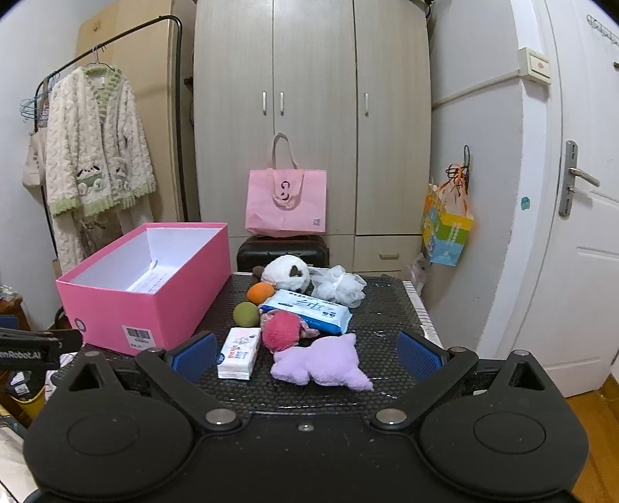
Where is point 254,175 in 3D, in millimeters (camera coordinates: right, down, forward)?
(-203, -379, 1112)

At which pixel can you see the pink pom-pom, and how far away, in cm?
(280, 329), 35.3 cm

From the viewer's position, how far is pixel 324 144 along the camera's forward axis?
1.123 meters

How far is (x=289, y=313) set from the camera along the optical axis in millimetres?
373

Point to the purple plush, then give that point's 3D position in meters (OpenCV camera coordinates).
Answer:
(320, 364), at (0.018, 0.105, 0.308)

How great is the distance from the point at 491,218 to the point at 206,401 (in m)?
0.891

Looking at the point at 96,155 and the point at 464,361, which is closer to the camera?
the point at 464,361

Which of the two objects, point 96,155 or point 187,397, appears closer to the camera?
point 187,397

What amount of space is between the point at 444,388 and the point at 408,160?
50.12 inches

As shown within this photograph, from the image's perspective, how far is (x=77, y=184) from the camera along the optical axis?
2.633 ft

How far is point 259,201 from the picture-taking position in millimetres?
1105

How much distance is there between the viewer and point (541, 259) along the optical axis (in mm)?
625

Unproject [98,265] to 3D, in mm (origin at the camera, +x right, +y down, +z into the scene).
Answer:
(-362, -6, 412)

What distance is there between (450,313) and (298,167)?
2.793ft

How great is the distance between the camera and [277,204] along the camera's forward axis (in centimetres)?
110.2

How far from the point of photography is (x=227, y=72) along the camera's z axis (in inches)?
38.47

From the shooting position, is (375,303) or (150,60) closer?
(375,303)

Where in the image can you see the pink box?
(147, 293)

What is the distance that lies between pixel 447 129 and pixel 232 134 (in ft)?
2.957

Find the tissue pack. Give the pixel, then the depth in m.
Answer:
[240, 352], 0.342 m

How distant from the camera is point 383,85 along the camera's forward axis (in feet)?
3.331
